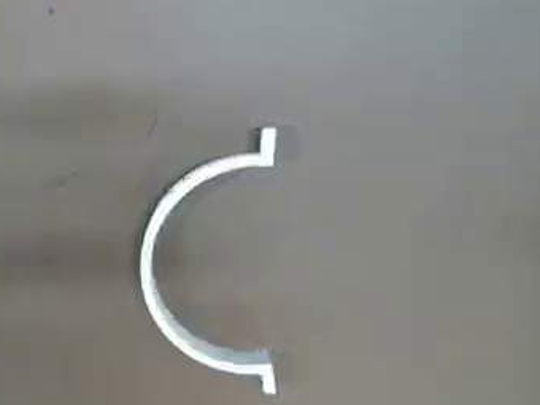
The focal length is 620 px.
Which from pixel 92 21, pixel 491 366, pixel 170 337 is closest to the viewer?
pixel 92 21

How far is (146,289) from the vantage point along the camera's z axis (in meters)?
0.430

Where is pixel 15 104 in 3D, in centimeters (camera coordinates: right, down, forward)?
(-17.3, -6.7, 40.0)

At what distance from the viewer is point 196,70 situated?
41.2 cm

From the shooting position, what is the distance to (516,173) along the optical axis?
1.524 feet

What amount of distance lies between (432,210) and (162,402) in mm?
249

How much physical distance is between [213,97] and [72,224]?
134mm

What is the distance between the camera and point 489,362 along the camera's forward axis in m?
0.499

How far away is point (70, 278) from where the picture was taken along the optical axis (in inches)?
17.12

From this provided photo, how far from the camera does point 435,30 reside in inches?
16.95

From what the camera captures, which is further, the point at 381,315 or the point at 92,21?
the point at 381,315

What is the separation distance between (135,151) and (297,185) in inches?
4.56

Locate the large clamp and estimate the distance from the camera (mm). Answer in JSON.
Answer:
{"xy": [150, 259], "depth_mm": 427}

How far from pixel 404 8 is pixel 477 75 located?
0.227 feet

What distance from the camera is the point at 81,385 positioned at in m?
0.456

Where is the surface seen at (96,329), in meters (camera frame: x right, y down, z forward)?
(-0.131, 0.096, 0.447)

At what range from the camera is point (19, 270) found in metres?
0.429

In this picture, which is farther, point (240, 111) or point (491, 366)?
point (491, 366)
